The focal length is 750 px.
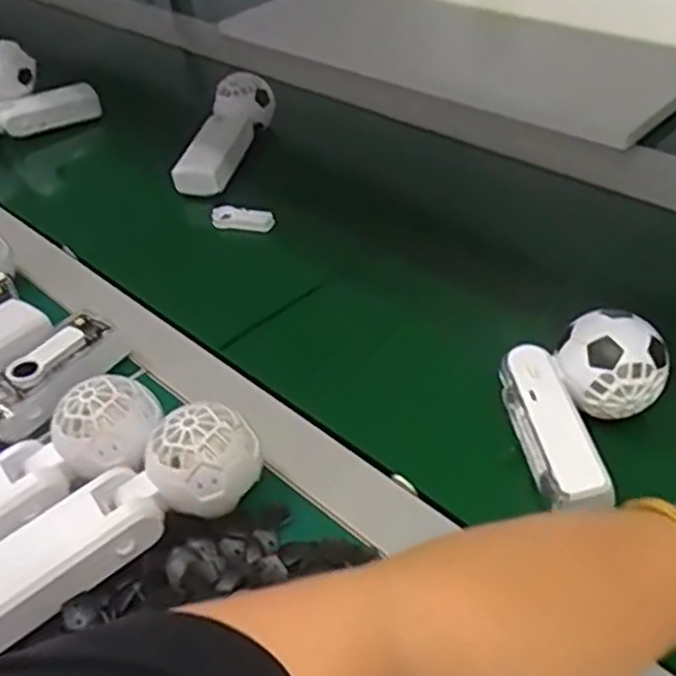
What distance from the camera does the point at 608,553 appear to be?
276 mm

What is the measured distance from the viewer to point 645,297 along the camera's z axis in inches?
37.84

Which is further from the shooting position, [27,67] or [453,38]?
[453,38]

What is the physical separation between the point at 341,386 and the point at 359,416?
2.35 inches

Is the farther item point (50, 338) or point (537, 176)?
point (537, 176)

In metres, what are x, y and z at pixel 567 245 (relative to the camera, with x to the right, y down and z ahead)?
(0.293, -0.118, 0.952)

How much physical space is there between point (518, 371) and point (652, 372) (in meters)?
0.075

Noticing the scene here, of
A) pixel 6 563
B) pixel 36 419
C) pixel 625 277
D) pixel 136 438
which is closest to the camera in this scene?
pixel 6 563

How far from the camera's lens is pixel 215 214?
2.199 feet

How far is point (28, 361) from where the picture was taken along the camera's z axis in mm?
497

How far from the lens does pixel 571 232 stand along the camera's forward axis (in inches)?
37.14

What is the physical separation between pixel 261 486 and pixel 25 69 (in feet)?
2.106

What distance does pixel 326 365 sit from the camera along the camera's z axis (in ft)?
3.069

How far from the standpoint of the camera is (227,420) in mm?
412

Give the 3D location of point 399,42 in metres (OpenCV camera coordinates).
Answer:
(0.098, -0.469, 1.188)

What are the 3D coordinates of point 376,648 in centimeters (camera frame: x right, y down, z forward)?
(1.1, 8.9, 21.4)

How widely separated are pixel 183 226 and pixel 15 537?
359 millimetres

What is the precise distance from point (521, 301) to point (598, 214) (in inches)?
6.07

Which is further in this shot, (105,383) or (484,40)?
(484,40)

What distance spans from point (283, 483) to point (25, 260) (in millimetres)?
334

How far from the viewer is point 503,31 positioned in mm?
1089

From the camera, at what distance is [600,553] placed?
0.903 feet

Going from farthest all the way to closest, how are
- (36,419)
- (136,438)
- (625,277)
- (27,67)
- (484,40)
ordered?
(484,40) → (625,277) → (27,67) → (36,419) → (136,438)
